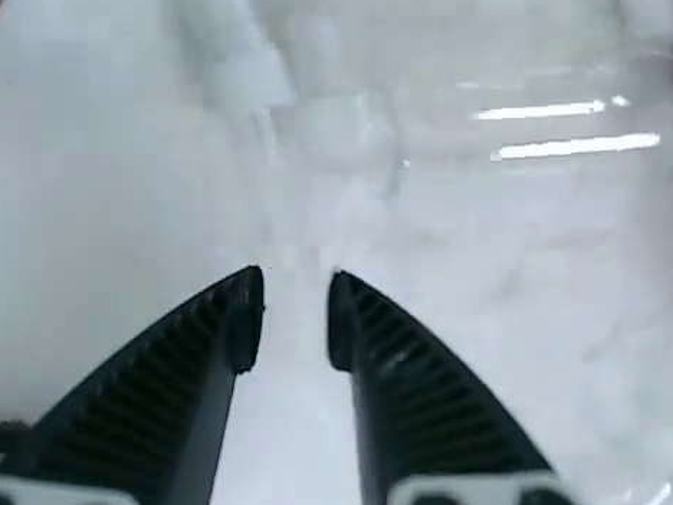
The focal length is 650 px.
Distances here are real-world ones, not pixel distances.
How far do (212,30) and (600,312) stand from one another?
0.17 metres

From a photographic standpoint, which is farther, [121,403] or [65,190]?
[65,190]

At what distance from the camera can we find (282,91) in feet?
0.68

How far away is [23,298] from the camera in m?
0.20

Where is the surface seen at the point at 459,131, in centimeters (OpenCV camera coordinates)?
(4.2, -4.1, 22.1)

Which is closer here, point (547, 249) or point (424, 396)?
point (424, 396)

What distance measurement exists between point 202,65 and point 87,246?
0.07 metres

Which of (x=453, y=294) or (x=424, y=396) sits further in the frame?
(x=453, y=294)

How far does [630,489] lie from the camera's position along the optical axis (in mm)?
255

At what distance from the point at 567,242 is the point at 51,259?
175mm

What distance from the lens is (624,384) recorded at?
9.77 inches

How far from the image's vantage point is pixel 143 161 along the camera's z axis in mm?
204

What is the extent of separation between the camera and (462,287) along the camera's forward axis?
22.9cm

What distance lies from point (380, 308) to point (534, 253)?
125mm

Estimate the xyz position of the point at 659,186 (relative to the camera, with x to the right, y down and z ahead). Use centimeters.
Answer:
(11.6, -2.4, 23.9)

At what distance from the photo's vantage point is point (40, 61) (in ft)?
0.64

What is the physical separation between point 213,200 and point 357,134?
0.05 metres

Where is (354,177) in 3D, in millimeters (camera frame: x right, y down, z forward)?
(6, -25, 216)

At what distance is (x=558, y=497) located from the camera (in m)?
0.08

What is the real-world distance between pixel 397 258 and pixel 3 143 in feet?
0.43

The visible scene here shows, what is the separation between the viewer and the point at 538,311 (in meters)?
0.24
